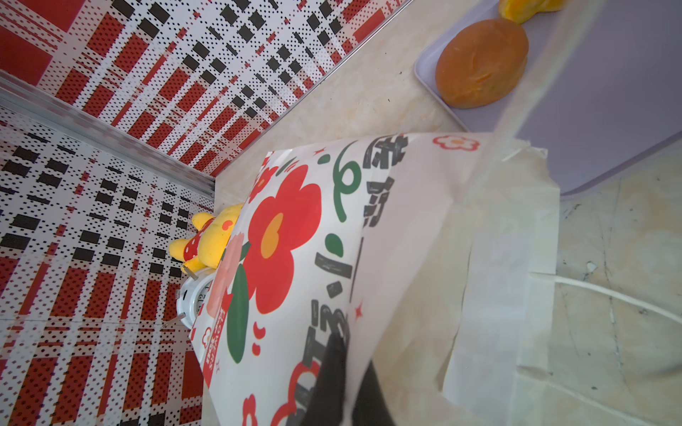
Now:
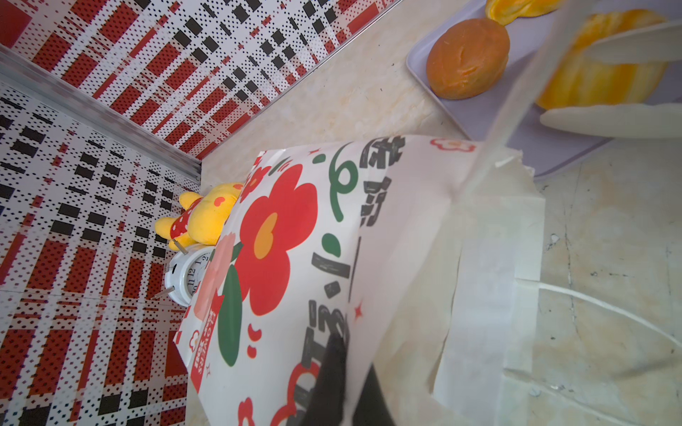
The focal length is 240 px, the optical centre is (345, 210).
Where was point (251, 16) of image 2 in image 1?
[256, 34]
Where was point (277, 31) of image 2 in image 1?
[282, 47]
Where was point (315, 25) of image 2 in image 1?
[321, 37]
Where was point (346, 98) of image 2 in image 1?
[353, 110]
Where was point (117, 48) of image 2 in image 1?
[131, 77]
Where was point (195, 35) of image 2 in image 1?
[203, 58]
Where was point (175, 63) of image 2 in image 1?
[185, 87]
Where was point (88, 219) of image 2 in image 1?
[108, 244]
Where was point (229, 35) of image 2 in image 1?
[236, 55]
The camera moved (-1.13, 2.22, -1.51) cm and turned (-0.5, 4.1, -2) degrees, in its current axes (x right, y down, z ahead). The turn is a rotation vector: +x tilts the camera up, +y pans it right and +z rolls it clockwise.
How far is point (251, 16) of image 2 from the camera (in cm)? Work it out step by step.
In image 1: (256, 34)
Lens distortion: small, but non-square pixels can throw off triangulation
Depth by eye ≈ 44.5 cm
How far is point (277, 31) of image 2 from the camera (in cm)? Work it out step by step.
In image 1: (282, 47)
Lens distortion: small, but non-square pixels can throw off triangulation
Depth by eye ≈ 47.6 cm
